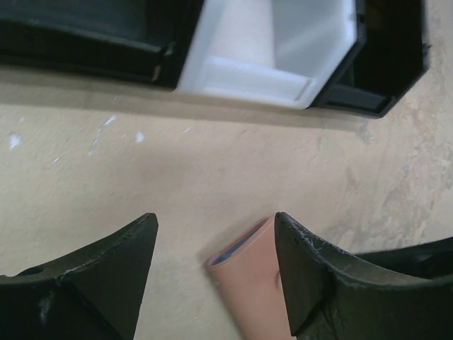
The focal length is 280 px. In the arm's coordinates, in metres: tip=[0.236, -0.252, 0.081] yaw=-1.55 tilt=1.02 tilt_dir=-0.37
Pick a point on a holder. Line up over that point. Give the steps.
Holder: at (248, 283)
Where the gripper would land: (170, 211)
Error right in the image ≈ 0.060 m
Error up in the image ≈ -0.058 m
Image right, in the arm's axes = (cos(yaw), sin(yaw)) = (cos(-1.55), sin(-1.55)) = (0.021, -1.000)
Image up, in the arm's axes = (-sin(yaw), cos(yaw)) = (1.000, 0.021)
Move = error right × image right + error up × image up = 0.060 × (0.021, -1.000) + (-0.058) × (1.000, 0.021) = (-0.057, -0.061) m
New position = tip + move = (0.236, -0.252) + (-0.057, -0.061) = (0.179, -0.313) m
Distance to move = √((-0.057)² + (-0.061)²) = 0.083 m
Lined up to begin with (within 0.02 m)? 0.083 ≥ 0.02, so no
